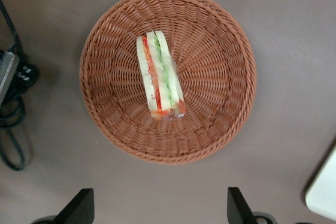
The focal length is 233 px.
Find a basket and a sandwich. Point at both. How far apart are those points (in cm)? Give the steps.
Basket: at (221, 114), depth ≈ 43.1 cm
Sandwich: at (160, 76), depth ≈ 33.7 cm
Offset across the image ≈ 11.9 cm
Depth offset = 43.1 − 33.7 = 9.4 cm
Distance = √(offset across the image² + depth offset²) = √(11.9² + 9.4²) = 15.2 cm
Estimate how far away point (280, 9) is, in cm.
40.7
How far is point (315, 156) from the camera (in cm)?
46.8
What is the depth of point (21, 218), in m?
0.517
